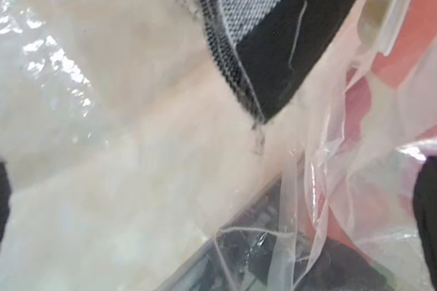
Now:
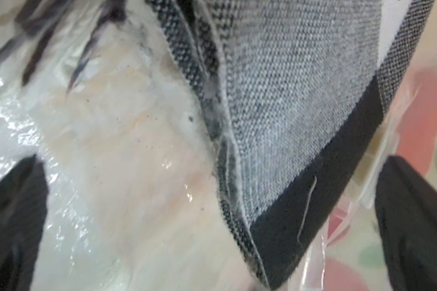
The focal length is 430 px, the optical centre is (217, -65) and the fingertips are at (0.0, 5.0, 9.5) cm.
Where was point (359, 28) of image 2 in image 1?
out of view
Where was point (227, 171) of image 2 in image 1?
out of view
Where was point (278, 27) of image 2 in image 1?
out of view
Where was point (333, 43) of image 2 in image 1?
out of view
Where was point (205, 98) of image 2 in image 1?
out of view
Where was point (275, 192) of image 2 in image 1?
[260, 10]
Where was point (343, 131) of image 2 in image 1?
out of view
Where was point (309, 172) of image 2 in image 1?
out of view
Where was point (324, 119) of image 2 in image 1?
out of view
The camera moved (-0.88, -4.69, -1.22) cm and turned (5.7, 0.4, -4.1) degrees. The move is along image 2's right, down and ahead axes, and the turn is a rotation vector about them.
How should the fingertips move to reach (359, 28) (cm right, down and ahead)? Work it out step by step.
Match in image 1: out of view, so can't triangulate
Depth by eye: about 14.8 cm
Right of the camera: about 4.9 cm
Down from the camera: about 3.0 cm
From the fingertips = (right, down, depth) - fingertips = (4.9, 3.0, 14.8) - (0.0, 5.0, 9.5) = (4.9, -2.0, 5.3) cm
Between the fingers? no
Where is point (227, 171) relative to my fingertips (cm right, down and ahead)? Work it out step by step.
Match in image 1: out of view, so can't triangulate
Depth by eye: about 12.5 cm
Right of the camera: about 0.3 cm
Down from the camera: about 6.4 cm
From the fingertips = (right, down, depth) - fingertips = (0.3, 6.4, 12.5) - (0.0, 5.0, 9.5) = (0.3, 1.4, 3.0) cm
Between the fingers? no
